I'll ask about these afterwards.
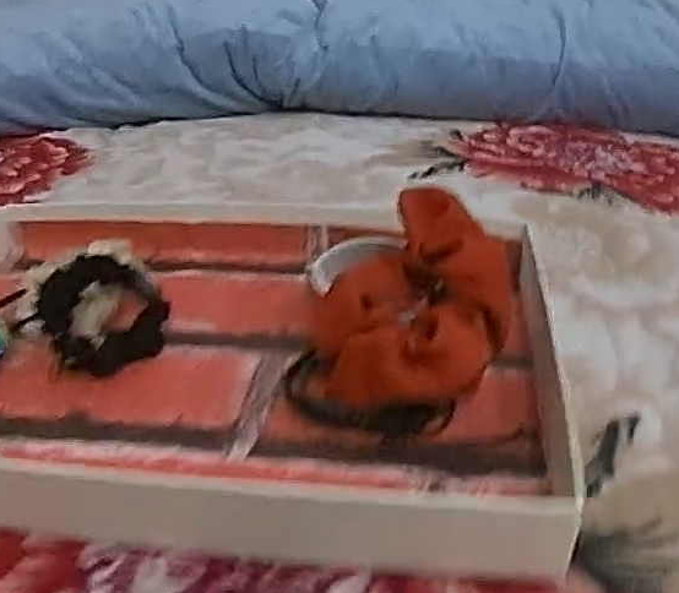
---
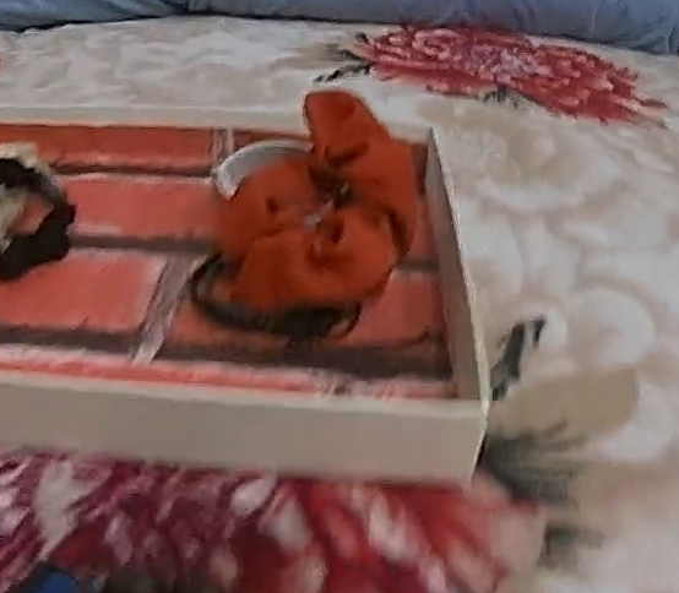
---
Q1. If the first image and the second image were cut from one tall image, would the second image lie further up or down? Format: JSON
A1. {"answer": "down"}

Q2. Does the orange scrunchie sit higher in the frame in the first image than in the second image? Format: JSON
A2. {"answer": "no"}

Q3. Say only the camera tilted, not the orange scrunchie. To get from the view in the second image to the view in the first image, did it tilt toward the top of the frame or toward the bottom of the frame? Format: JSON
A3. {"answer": "toward the top of the frame"}

